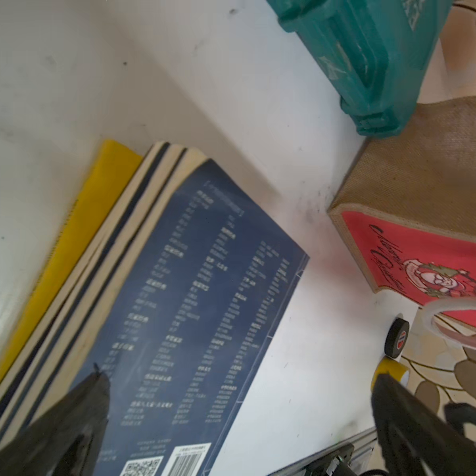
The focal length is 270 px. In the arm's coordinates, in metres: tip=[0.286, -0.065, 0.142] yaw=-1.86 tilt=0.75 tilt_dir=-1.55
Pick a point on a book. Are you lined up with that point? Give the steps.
Book: pixel (169, 313)
Where the gripper would land, going straight down: (172, 324)
Error right in the image ≈ -0.002 m
Error up in the image ≈ 0.007 m
Image right, in the arm's axes = (cos(yaw), sin(yaw)) = (cos(-1.86), sin(-1.86)) = (-0.285, -0.958)
Image up, in the arm's axes = (-sin(yaw), cos(yaw)) = (0.958, -0.285)
Move = error right × image right + error up × image up = -0.002 × (-0.285, -0.958) + 0.007 × (0.958, -0.285) = (0.007, 0.000) m
New position = tip + move = (0.286, -0.065) + (0.007, 0.000) = (0.293, -0.065) m
Length of the move = √(0.007² + 0.000²) = 0.007 m
Lined up (within 0.02 m)? 0.007 < 0.02, so yes
